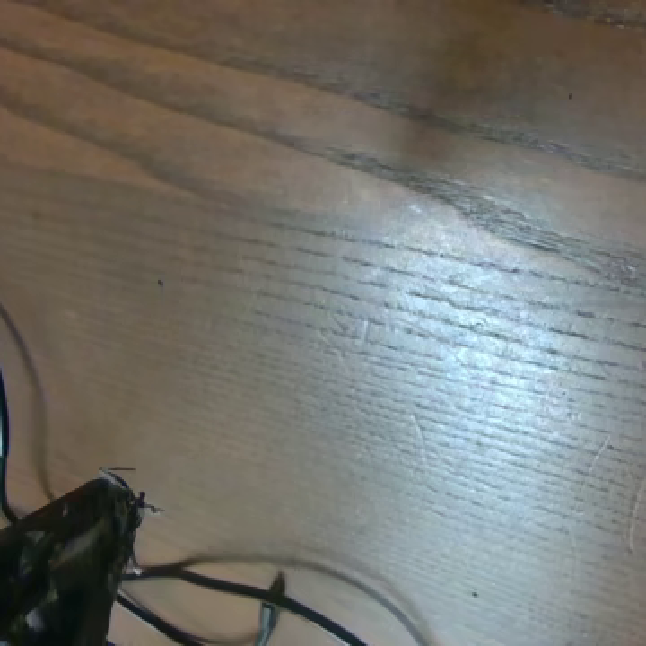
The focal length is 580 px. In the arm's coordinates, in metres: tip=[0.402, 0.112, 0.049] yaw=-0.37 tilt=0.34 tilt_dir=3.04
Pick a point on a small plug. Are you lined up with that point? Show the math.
Small plug: pixel (273, 611)
Where the gripper would land: (482, 347)
Offset right in the image ≈ -0.085 m
Offset up in the image ≈ -0.163 m
Image right, in the arm's axes = (cos(yaw), sin(yaw)) = (cos(-0.37), sin(-0.37)) = (0.932, -0.362)
Image up, in the arm's axes = (-sin(yaw), cos(yaw)) = (0.362, 0.932)
Move = offset right × image right + offset up × image up = -0.085 × (0.932, -0.362) + (-0.163) × (0.362, 0.932) = (-0.138, -0.121) m
Target = tip + move = (0.402, 0.112) + (-0.138, -0.121) = (0.264, -0.009) m
Distance to move = √((-0.138)² + (-0.121)²) = 0.184 m
Lined up (within 0.02 m)? 0.184 ≥ 0.02, so no
